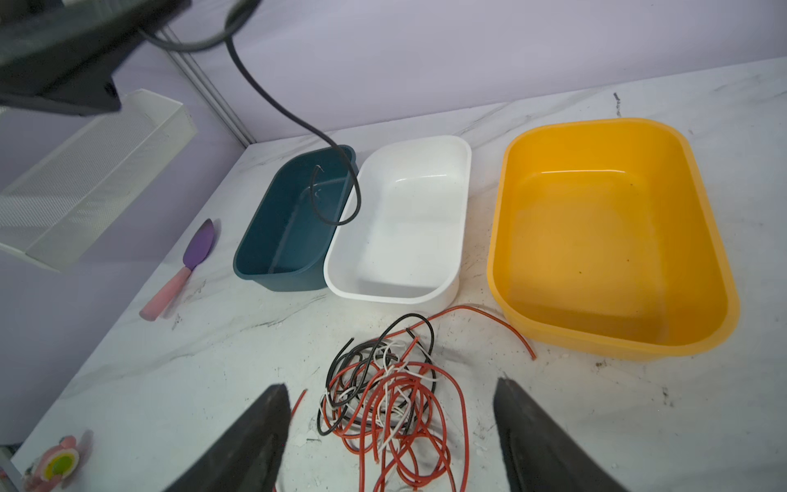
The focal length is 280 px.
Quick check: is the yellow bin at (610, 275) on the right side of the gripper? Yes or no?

Yes

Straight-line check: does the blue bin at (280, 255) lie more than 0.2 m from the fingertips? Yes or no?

Yes

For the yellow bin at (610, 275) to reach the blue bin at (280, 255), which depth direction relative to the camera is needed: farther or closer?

Farther

